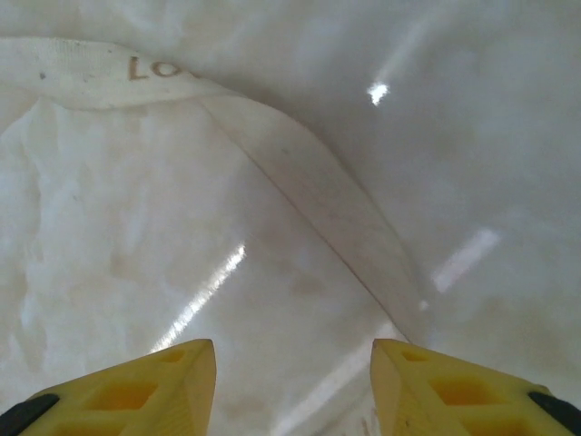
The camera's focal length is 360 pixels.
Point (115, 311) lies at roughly 158 mm from the camera.
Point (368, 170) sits 131 mm from the camera.
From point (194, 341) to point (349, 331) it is 79 mm.
